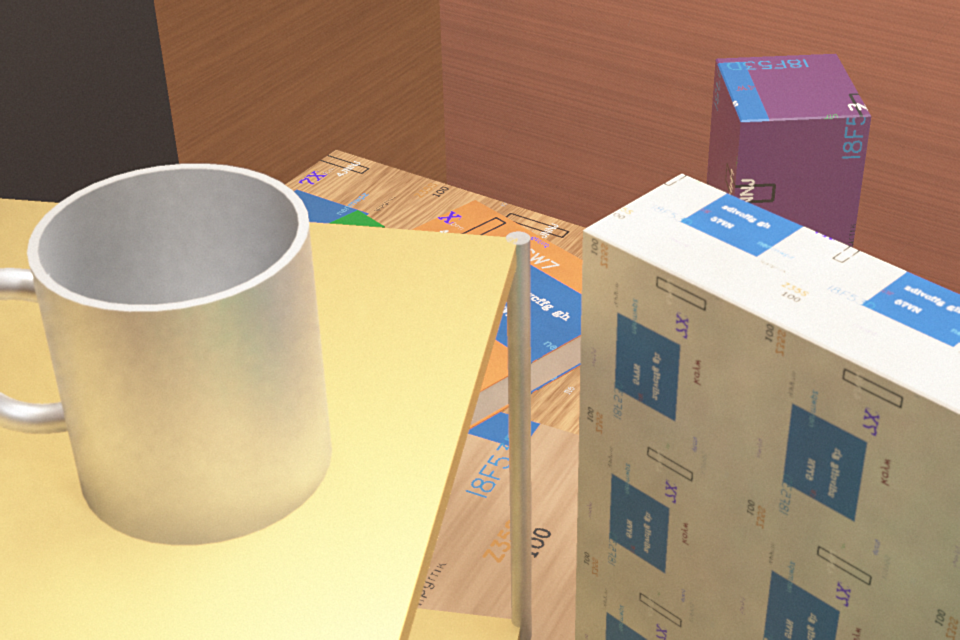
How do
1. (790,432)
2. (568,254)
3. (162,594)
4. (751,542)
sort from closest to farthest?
(162,594) → (790,432) → (751,542) → (568,254)

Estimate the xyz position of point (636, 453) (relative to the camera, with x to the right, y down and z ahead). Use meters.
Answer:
(0.058, 0.049, 0.558)

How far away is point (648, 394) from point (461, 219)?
51.2 cm

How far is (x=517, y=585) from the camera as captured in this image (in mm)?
729

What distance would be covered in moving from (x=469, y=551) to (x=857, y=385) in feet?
1.237

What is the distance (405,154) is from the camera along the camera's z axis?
278.3 centimetres

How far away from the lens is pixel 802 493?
502 millimetres

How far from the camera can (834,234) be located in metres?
0.812

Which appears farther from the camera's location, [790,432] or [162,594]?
[790,432]

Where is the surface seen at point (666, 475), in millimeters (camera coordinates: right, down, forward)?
(68, 56, 550)

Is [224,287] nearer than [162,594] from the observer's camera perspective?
No

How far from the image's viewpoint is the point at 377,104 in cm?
295.0

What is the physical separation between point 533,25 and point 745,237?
0.726 meters

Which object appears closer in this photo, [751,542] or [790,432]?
[790,432]

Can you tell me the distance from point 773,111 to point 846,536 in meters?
0.335

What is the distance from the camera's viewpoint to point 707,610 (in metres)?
0.567

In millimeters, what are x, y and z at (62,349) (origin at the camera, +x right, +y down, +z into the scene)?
(-123, 9, 448)

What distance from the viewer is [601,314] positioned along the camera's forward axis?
538 mm

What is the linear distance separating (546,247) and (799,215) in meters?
0.237

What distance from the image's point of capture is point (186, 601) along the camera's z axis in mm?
457

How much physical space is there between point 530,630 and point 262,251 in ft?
1.047

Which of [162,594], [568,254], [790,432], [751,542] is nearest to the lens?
[162,594]

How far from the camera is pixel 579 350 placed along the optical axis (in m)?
0.932
